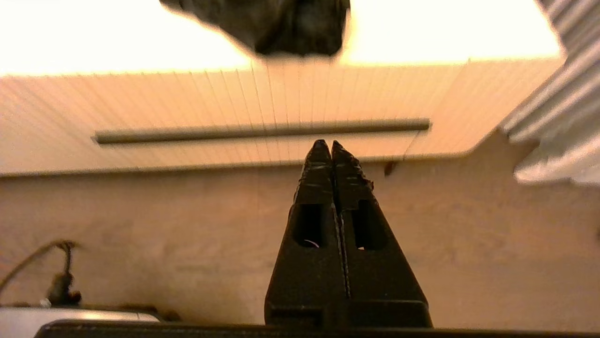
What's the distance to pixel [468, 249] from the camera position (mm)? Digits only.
737
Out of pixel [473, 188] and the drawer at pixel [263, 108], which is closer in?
drawer at pixel [263, 108]
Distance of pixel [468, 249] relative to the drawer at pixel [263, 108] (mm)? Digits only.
610
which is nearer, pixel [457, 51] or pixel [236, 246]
pixel [457, 51]
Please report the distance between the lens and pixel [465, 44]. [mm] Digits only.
425
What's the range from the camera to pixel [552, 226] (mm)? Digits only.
759
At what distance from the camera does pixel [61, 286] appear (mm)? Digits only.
502
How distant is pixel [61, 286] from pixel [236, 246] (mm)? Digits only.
350
